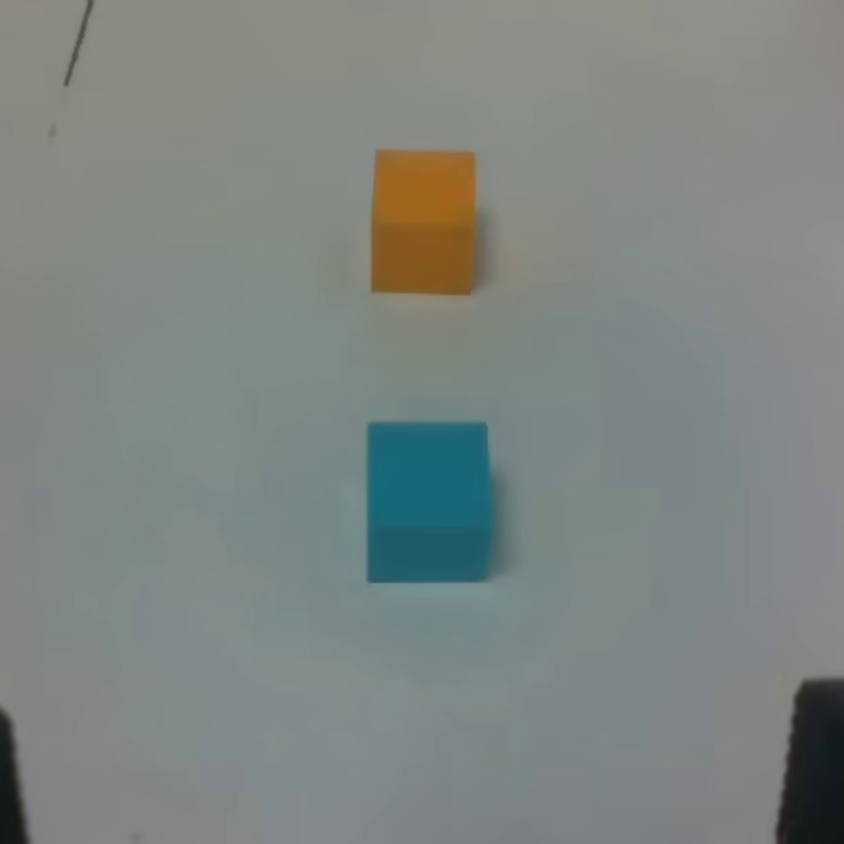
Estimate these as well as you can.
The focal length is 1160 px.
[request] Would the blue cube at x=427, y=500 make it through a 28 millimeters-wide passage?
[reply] No.
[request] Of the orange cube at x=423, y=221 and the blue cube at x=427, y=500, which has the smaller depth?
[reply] The blue cube.
